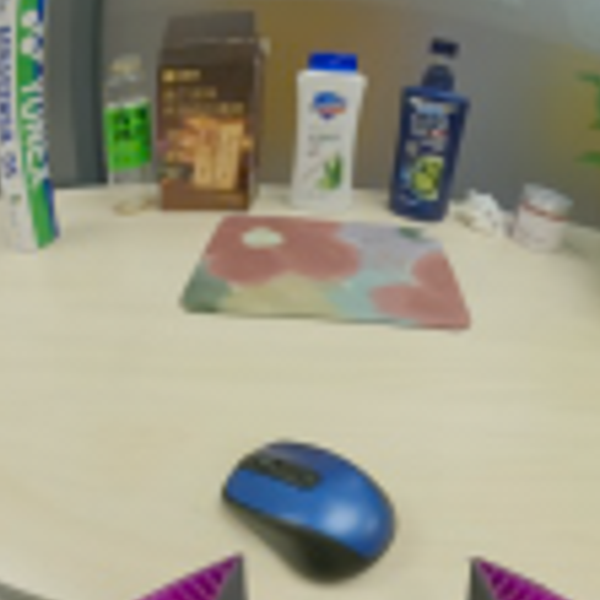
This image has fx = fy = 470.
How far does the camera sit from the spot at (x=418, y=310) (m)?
0.407 m.
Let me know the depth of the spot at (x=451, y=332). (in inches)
15.3 in.
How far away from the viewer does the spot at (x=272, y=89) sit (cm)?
70.3 cm.
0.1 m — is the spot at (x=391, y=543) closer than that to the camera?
No.
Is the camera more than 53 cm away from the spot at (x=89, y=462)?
No.
